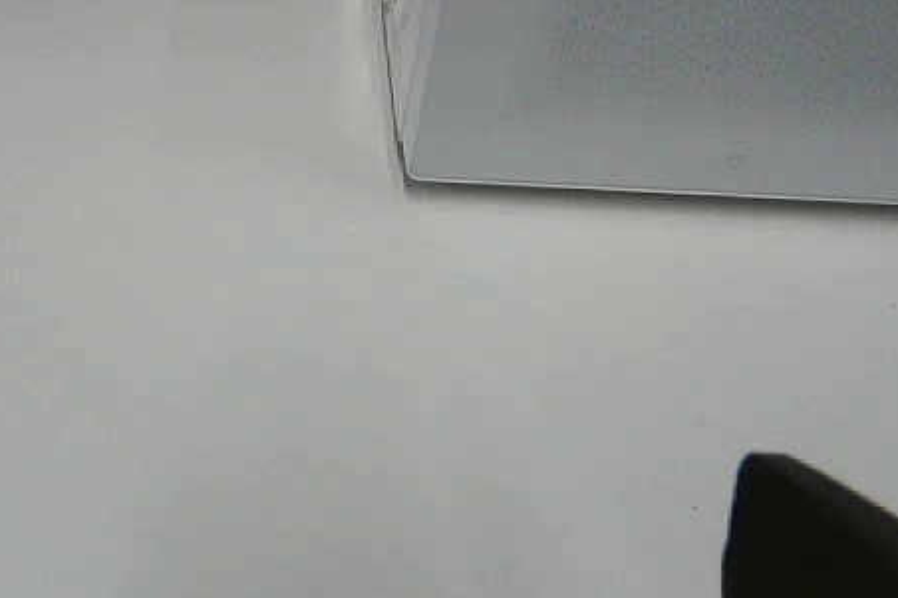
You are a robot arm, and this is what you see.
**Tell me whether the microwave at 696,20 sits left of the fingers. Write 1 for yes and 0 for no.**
0

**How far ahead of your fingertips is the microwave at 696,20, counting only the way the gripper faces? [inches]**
Roughly 13.1 inches.

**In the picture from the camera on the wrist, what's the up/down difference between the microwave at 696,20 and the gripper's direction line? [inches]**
Looks like 0.9 inches up.

